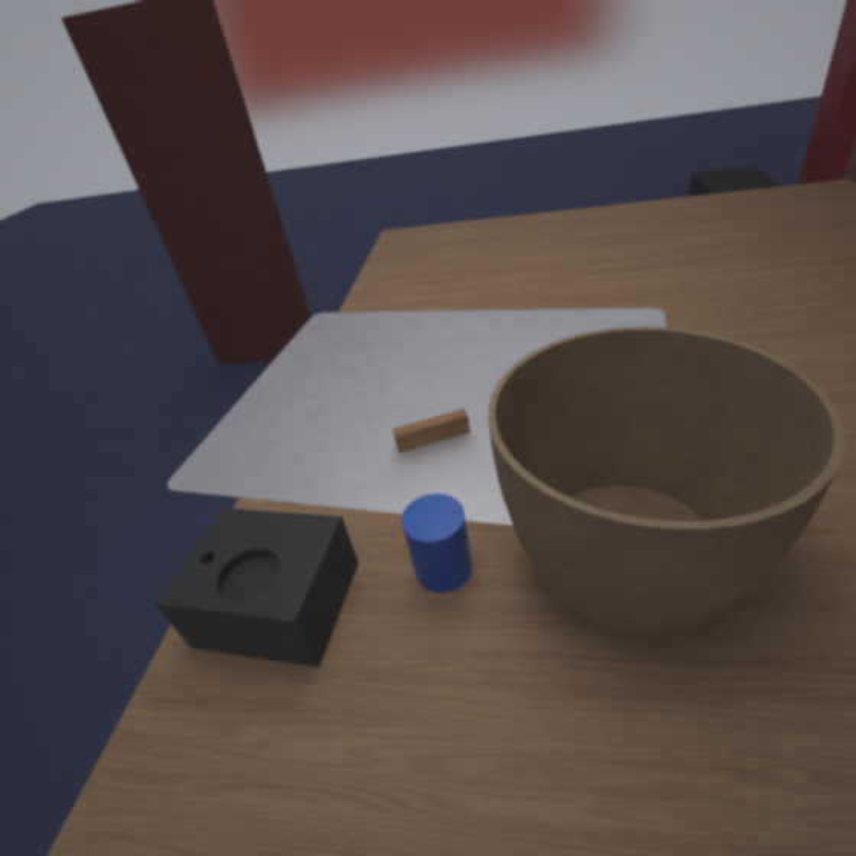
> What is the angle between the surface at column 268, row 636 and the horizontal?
Around 90 deg.
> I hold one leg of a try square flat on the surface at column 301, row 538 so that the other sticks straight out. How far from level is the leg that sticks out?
Around 90 deg.
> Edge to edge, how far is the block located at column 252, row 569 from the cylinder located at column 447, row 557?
Around 4.4 cm.
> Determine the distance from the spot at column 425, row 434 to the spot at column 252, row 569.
Around 20.2 cm.
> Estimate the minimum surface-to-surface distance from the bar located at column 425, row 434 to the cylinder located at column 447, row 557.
Around 11.9 cm.
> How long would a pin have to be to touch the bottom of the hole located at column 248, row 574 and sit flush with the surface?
Around 0.9 cm.
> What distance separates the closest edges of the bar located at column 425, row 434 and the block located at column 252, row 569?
Around 12.7 cm.
